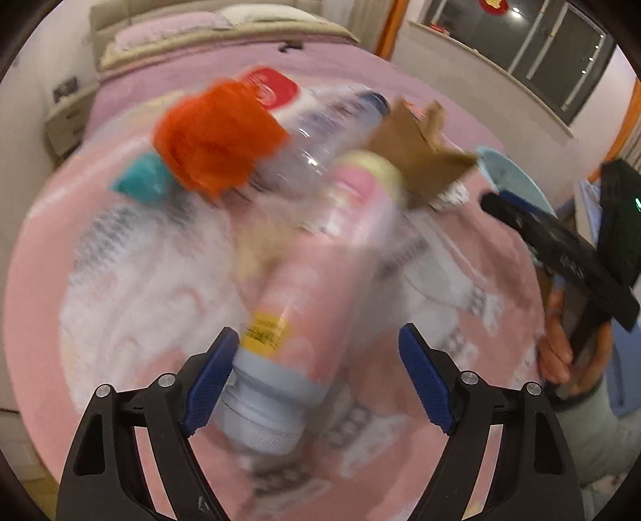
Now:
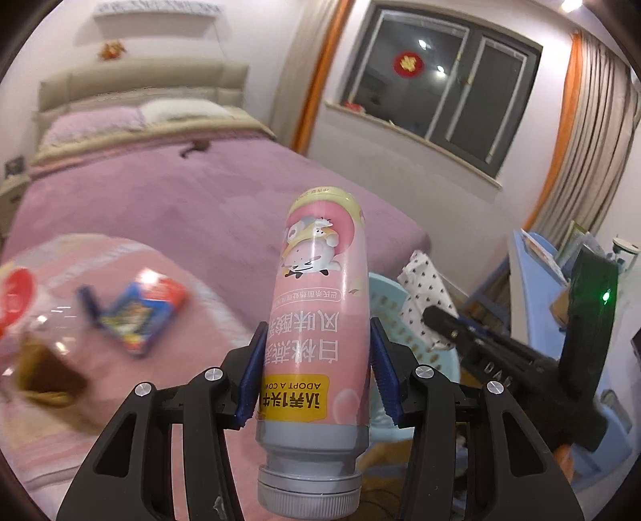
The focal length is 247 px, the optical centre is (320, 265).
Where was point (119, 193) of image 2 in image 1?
[232, 75]
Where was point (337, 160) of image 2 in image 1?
[420, 73]
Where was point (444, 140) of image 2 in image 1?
[525, 78]
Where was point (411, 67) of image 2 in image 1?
[496, 5]
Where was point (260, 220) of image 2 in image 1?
hidden
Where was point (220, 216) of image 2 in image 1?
hidden
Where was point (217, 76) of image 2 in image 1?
out of view
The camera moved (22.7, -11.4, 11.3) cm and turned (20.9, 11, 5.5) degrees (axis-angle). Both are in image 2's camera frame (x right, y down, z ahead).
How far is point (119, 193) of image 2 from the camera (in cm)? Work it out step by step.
Same point in image 1: (232, 75)
Lens distortion: too large to triangulate
Depth ≈ 64.7 cm
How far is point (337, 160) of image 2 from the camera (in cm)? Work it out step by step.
Same point in image 1: (420, 73)
Lens distortion: too large to triangulate
Depth ≈ 202.9 cm
